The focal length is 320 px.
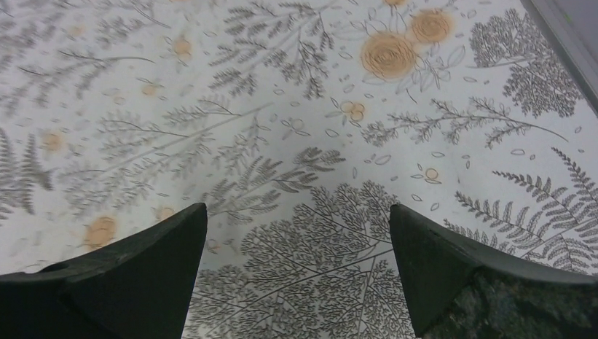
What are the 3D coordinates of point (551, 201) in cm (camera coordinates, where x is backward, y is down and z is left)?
(-19.3, 2.0, -15.6)

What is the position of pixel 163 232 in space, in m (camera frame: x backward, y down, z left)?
(-0.105, 0.021, 0.045)

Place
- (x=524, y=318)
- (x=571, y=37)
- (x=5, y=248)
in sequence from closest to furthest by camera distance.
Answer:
(x=524, y=318), (x=5, y=248), (x=571, y=37)

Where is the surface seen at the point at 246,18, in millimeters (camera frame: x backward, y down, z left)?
(-248, -118, 41)

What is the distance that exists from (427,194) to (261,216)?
0.106 m

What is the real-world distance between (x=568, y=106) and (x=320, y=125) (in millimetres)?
167

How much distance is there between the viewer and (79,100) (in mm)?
235

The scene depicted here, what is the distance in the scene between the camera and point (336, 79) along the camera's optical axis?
227 millimetres

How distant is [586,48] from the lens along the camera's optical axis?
0.222 meters

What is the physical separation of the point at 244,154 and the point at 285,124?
0.035 metres

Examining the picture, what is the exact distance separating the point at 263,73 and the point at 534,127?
18.9cm

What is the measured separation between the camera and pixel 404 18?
239 mm

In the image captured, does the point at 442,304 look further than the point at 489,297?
Yes

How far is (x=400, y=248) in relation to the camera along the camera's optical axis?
0.133m

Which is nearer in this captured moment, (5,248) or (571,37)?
(5,248)

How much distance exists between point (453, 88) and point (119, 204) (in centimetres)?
24.1

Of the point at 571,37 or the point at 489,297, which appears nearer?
the point at 489,297

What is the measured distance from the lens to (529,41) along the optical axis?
0.227 metres

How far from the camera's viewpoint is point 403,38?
234mm

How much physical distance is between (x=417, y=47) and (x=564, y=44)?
0.103 meters

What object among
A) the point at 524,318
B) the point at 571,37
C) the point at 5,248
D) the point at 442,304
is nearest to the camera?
the point at 524,318

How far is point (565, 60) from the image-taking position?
0.726 ft

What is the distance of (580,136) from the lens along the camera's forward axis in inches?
8.03
